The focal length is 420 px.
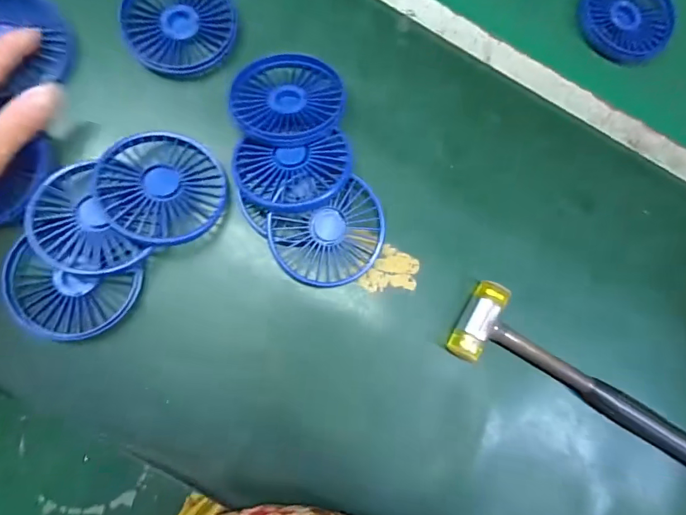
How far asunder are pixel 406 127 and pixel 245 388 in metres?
0.241

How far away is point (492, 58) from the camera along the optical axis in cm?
36.8

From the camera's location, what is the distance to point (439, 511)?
0.313 metres

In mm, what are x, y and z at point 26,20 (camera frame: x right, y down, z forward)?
(-238, -179, 318)

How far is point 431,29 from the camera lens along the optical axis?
1.202 ft

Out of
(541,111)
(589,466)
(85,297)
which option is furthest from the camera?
(541,111)

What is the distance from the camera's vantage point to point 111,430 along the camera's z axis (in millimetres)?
302

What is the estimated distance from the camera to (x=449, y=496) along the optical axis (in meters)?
0.319

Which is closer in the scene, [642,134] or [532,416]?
[532,416]

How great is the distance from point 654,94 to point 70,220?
85.9 cm

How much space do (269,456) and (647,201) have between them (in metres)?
0.368

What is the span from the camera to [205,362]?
0.314 meters

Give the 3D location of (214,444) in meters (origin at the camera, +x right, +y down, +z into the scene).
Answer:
(-0.092, 0.134, 0.301)

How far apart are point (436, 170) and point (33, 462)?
3.515 ft

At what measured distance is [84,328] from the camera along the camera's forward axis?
297 millimetres

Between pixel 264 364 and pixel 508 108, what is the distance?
0.957 feet

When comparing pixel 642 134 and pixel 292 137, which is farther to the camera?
pixel 642 134

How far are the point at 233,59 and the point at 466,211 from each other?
9.07 inches

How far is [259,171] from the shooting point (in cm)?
31.0

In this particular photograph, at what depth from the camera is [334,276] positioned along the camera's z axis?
331mm

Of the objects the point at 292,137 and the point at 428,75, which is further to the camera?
the point at 428,75

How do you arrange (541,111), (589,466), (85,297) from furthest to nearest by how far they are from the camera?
(541,111) > (589,466) > (85,297)

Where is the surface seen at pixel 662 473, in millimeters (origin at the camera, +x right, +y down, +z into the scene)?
(249, 168, 330)
